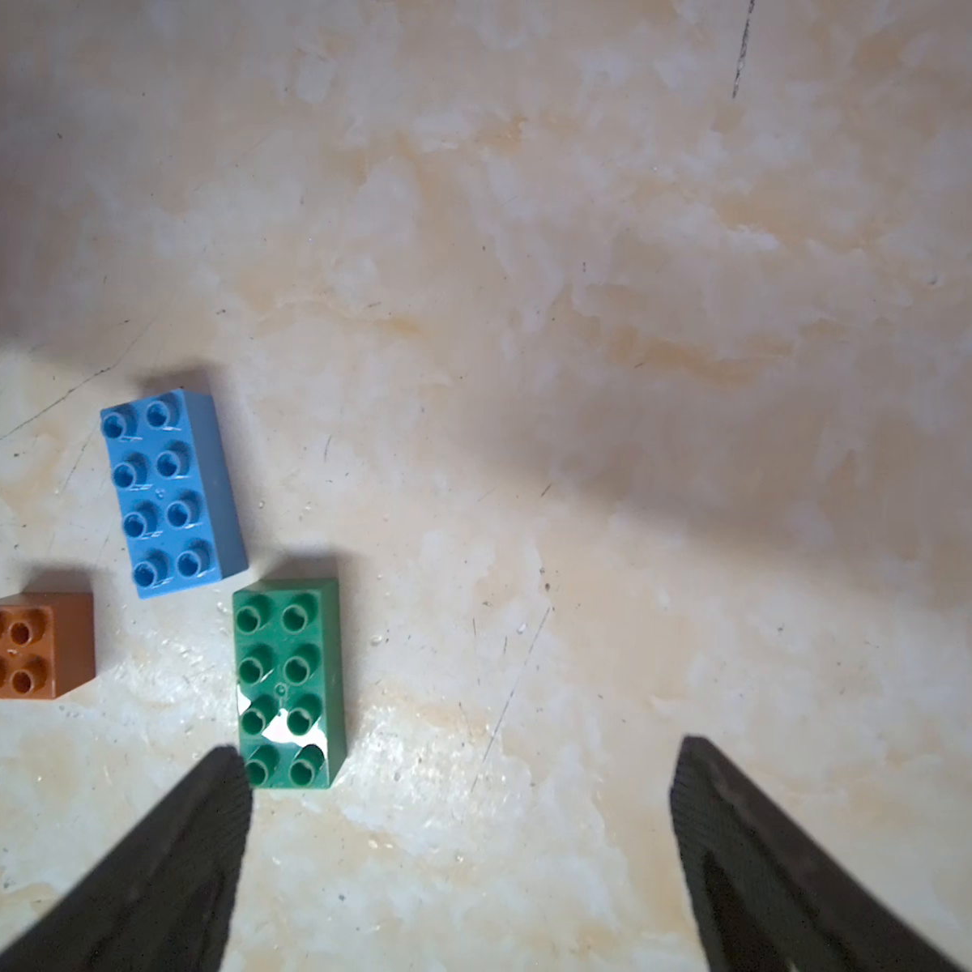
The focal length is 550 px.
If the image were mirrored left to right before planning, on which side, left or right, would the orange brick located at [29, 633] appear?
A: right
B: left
A
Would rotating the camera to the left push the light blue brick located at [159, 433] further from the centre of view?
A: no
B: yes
A
